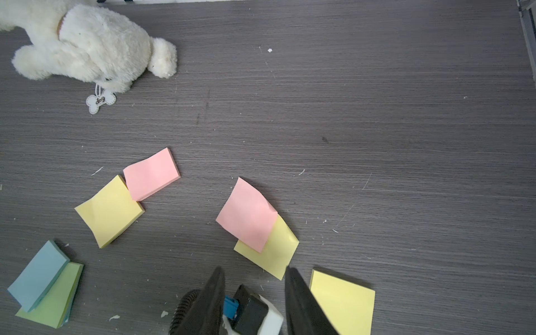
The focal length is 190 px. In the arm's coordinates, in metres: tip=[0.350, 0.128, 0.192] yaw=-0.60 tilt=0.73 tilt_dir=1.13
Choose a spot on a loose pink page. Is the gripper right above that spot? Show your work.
Loose pink page: pixel (246, 214)
Spot straight below the gripper: (276, 242)
Offset right in the picture ~ -0.040 m
Offset up in the picture ~ 0.036 m
Picture right, in the arm's axes = (cos(yaw), sin(yaw)) = (cos(-0.60), sin(-0.60)) = (0.825, -0.565)
Picture up, in the arm's axes = (-sin(yaw), cos(yaw)) = (0.565, 0.825)
Move = offset right * picture right + offset up * picture up = -0.040 * (0.825, -0.565) + 0.036 * (0.565, 0.825) = (-0.013, 0.052) m
Target = tip + move = (0.350, 0.128) + (-0.013, 0.052) = (0.337, 0.180) m
Distance to move = sqrt((-0.013)**2 + 0.052**2) = 0.054 m
Lined up (within 0.02 m)? 0.054 >= 0.02, so no
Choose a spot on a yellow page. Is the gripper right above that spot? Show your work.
Yellow page: pixel (273, 252)
Spot straight below the gripper: (276, 242)
Offset right in the picture ~ -0.004 m
Offset up in the picture ~ -0.011 m
Picture right, in the arm's axes = (cos(yaw), sin(yaw)) = (cos(-0.60), sin(-0.60)) = (0.825, -0.565)
Picture up, in the arm's axes = (-sin(yaw), cos(yaw)) = (0.565, 0.825)
Move = offset right * picture right + offset up * picture up = -0.004 * (0.825, -0.565) + (-0.011) * (0.565, 0.825) = (-0.010, -0.007) m
Target = tip + move = (0.350, 0.128) + (-0.010, -0.007) = (0.340, 0.121) m
Distance to move = sqrt((-0.010)**2 + (-0.007)**2) = 0.012 m
Lined up (within 0.02 m)? 0.012 < 0.02, so yes
